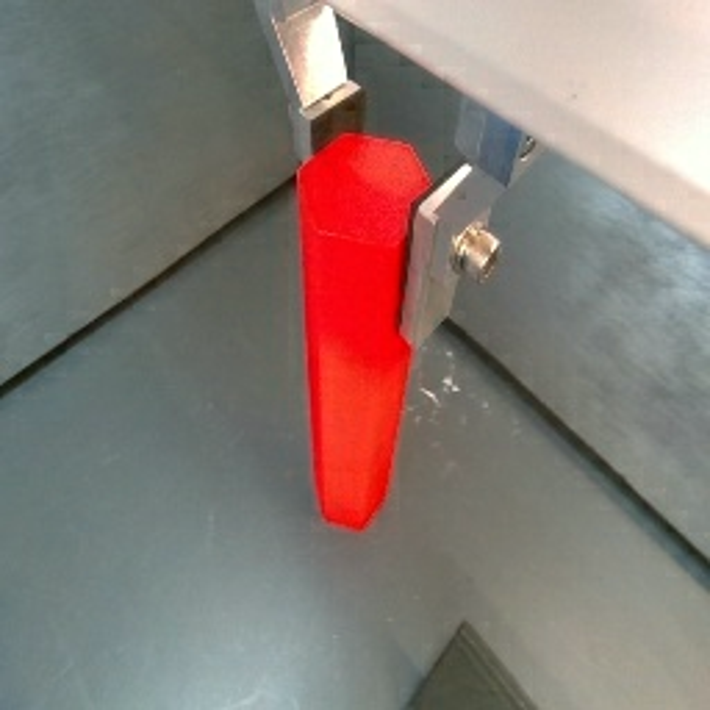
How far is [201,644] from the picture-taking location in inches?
8.04

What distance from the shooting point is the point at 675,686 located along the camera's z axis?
0.205m

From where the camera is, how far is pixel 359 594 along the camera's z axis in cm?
21.8

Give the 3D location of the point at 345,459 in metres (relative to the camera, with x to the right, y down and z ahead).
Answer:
(-0.001, 0.032, 0.183)

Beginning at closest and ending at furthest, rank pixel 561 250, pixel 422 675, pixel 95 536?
pixel 422 675, pixel 95 536, pixel 561 250

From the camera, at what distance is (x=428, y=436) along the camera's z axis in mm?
260

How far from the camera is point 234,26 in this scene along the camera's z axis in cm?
31.8

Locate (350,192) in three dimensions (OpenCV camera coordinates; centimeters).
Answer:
(0.1, -3.5, 12.3)

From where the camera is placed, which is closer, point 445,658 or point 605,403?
point 445,658

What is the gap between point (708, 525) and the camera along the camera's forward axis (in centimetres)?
22.3

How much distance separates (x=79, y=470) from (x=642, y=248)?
32.7cm

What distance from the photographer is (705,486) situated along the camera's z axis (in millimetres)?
223

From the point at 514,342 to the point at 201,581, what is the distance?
206 millimetres

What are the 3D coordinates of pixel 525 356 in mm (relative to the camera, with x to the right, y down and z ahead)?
(110, -1, 266)

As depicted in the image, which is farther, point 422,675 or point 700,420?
point 700,420

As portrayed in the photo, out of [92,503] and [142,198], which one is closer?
[92,503]

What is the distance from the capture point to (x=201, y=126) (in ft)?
1.015

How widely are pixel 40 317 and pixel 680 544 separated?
0.384m

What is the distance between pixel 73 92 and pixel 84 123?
0.045 ft

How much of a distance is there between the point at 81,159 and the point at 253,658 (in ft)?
0.799

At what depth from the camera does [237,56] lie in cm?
32.1

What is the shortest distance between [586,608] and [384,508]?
10.9cm

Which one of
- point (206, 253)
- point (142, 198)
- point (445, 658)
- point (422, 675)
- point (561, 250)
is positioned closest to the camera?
point (445, 658)
